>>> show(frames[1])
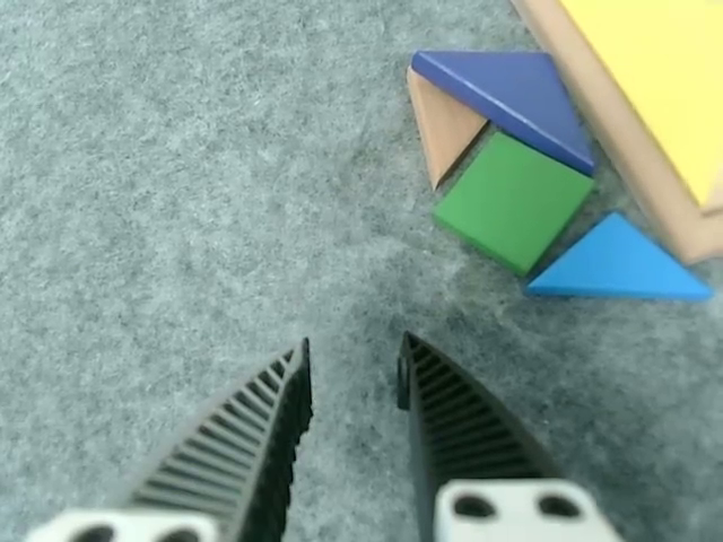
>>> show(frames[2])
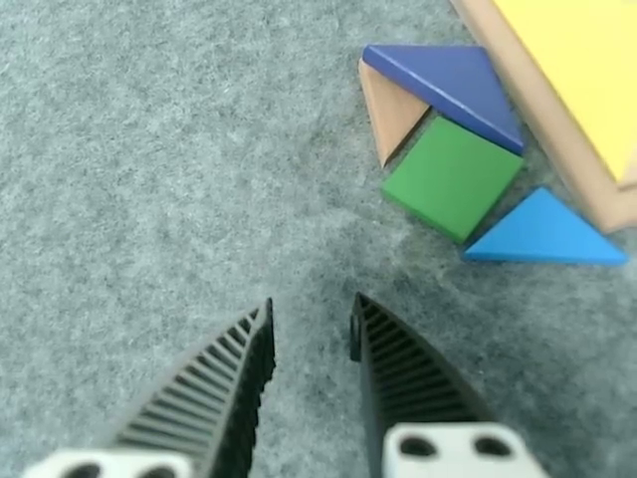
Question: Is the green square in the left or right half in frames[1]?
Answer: Right.

